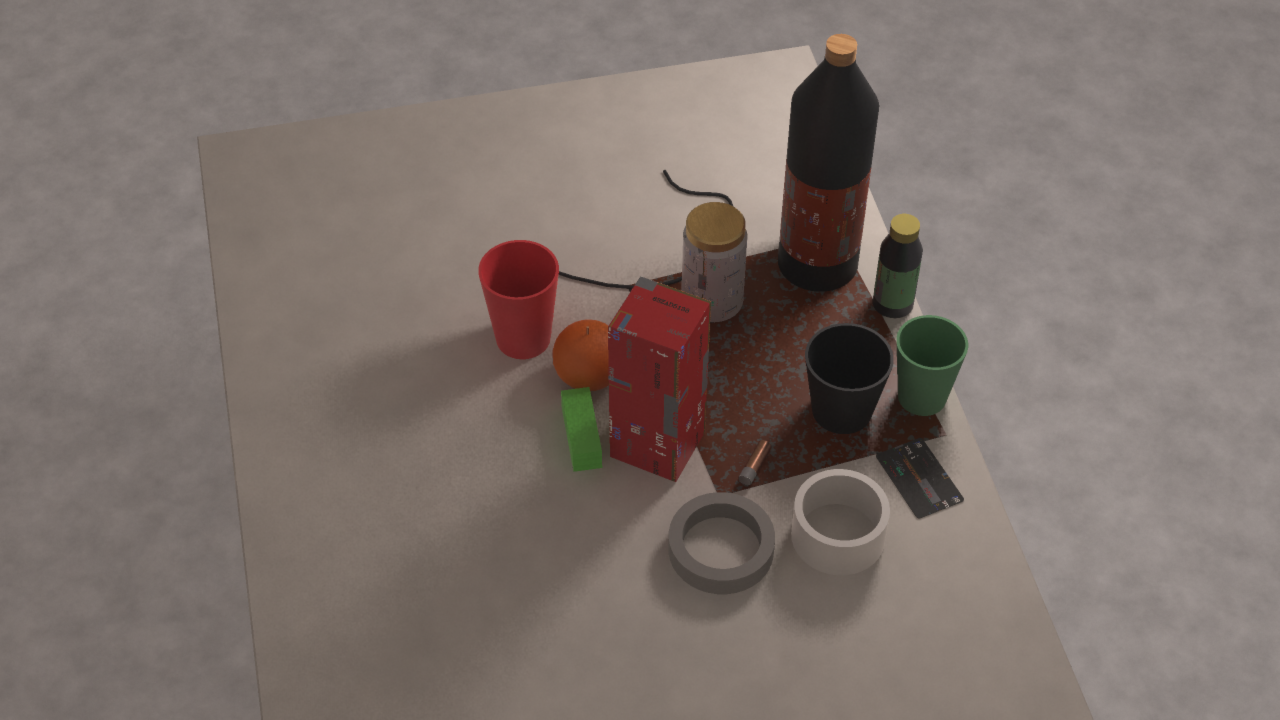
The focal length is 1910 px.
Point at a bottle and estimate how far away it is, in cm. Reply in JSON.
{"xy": [827, 171], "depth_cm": 192.4}
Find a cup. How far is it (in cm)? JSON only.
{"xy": [928, 362], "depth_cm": 196.6}
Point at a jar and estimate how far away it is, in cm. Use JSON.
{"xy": [715, 257], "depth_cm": 195.1}
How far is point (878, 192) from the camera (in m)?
3.162
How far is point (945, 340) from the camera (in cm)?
193.7
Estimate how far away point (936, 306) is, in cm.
300.3
